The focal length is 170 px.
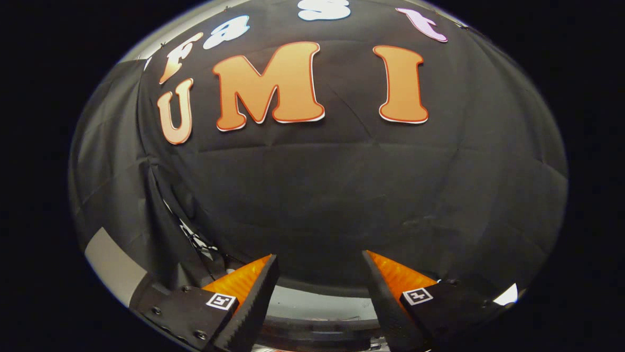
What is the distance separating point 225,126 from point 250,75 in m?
0.223

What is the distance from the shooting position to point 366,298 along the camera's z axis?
832 millimetres

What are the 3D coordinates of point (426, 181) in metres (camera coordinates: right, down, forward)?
(0.390, 0.015, 0.489)

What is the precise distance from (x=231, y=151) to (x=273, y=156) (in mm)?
173

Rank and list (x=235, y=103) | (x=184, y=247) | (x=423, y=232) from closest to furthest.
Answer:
(x=235, y=103)
(x=423, y=232)
(x=184, y=247)

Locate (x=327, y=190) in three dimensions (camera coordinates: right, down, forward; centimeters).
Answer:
(4.9, 5.3, 56.2)

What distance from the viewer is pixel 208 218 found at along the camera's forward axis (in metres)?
0.800

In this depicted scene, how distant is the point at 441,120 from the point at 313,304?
138.5cm

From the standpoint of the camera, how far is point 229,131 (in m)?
0.535

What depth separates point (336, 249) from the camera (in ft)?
2.182

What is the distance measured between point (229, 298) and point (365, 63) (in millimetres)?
619

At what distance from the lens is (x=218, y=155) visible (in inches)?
22.98

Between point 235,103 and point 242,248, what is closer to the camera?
point 235,103

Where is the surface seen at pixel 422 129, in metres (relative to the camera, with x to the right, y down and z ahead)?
(0.343, -0.175, 0.435)

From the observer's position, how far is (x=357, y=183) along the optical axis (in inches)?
21.03

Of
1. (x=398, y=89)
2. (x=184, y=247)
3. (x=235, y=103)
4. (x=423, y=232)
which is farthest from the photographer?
(x=184, y=247)

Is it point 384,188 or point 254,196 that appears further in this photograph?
point 254,196

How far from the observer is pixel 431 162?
466mm

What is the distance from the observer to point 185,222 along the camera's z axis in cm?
77.4

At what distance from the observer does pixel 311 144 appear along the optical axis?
1.685 feet

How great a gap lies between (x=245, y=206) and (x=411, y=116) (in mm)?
720

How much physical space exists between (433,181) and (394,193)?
15.9 centimetres
